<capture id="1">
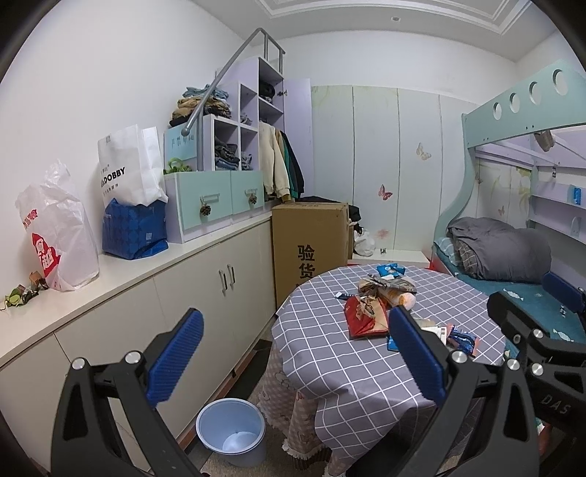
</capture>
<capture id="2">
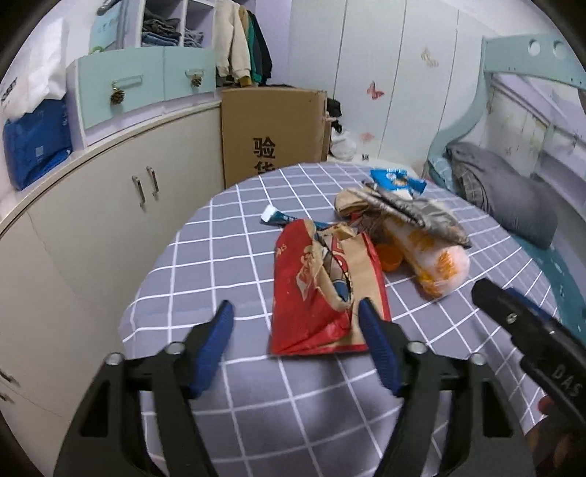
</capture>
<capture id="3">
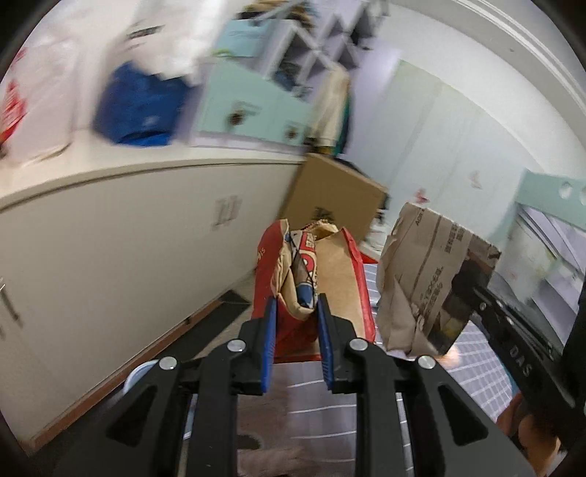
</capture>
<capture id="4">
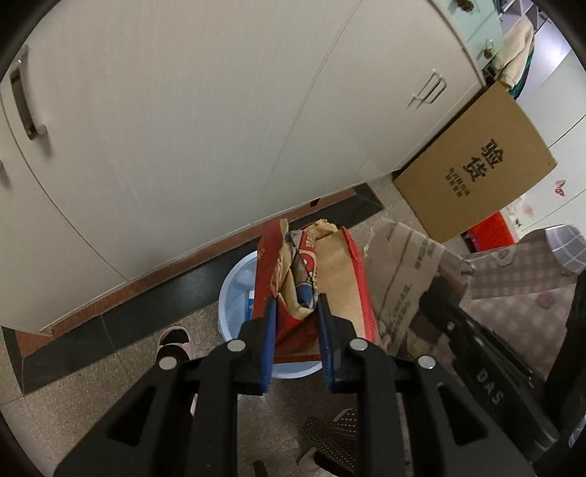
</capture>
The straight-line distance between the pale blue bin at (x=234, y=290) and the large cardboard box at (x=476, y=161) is 1.076 meters.
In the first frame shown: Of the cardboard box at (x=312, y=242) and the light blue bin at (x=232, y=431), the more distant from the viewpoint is the cardboard box.
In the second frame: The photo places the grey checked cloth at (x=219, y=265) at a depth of 0.202 meters.
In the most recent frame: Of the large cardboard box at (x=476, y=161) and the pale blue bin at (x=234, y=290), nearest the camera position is the pale blue bin.
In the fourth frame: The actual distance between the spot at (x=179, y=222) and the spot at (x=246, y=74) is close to 0.310 meters.
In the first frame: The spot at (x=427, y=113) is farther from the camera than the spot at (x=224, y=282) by 0.467 meters.
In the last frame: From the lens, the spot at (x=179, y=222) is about 0.407 meters away.
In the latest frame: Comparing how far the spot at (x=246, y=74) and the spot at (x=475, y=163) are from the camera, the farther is the spot at (x=475, y=163).
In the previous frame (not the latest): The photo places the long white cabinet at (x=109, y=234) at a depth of 0.374 meters.
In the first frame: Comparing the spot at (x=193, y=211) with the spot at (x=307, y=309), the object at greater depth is the spot at (x=193, y=211).
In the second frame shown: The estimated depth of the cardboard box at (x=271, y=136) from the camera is 0.906 meters.
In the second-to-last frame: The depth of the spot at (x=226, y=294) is 1.214 meters.
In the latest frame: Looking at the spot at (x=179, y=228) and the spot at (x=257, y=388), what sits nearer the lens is the spot at (x=257, y=388).
